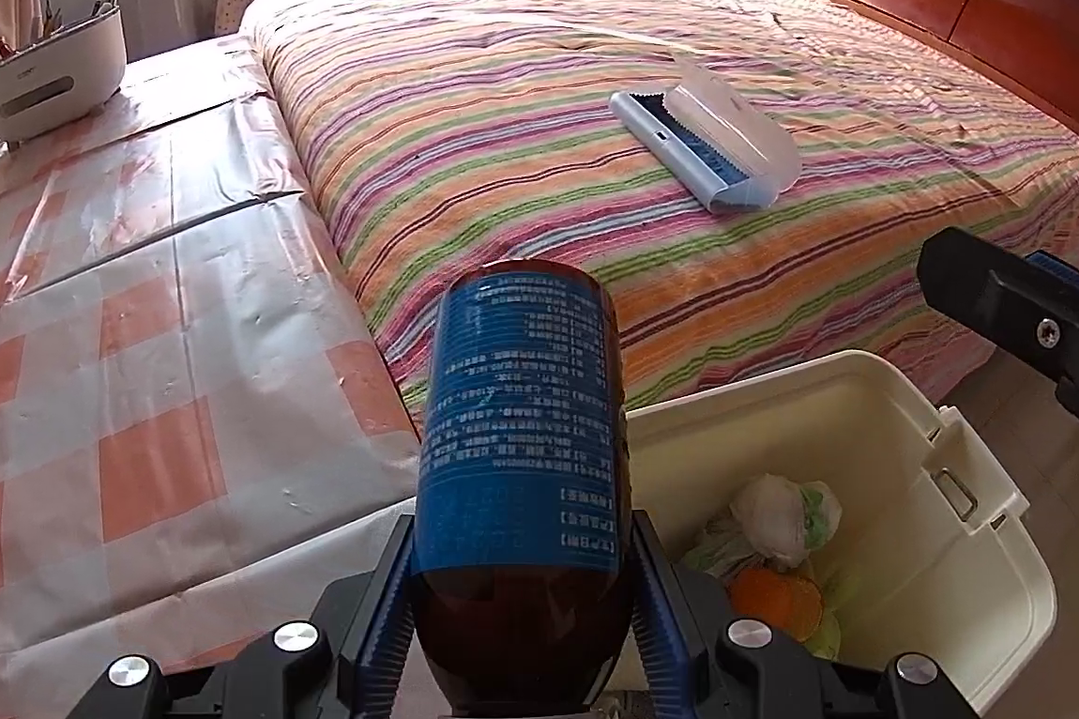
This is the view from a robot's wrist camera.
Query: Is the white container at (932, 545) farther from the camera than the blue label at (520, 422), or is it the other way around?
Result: The farther one is the white container.
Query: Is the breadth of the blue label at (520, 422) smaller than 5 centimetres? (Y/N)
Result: Y
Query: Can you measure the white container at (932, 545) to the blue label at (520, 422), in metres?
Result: Around 0.249 metres, point to point.
